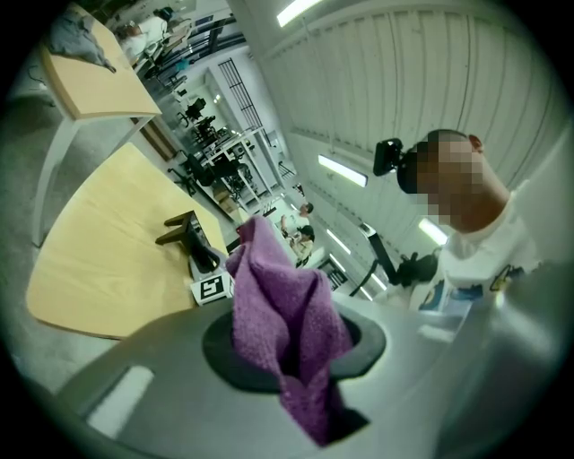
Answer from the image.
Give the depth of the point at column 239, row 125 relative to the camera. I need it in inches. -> Its depth is about 221.8 in.
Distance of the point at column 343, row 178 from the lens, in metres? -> It's about 2.611 m away.
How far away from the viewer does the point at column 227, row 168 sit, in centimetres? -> Close to 201.8 cm.
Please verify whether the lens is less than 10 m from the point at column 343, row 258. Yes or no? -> Yes
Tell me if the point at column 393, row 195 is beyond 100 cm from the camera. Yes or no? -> Yes
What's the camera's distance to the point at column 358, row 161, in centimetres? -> Roughly 193.3 cm from the viewpoint.
